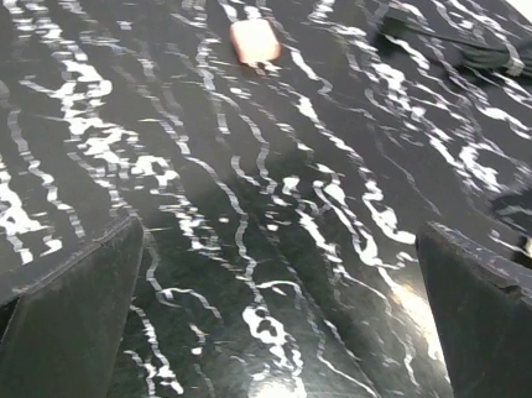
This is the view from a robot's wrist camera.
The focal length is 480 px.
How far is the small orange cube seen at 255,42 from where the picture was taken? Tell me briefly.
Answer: The camera sees the small orange cube seen at 255,42 at a depth of 57.6 centimetres.
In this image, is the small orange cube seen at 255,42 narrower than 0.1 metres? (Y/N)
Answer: Y
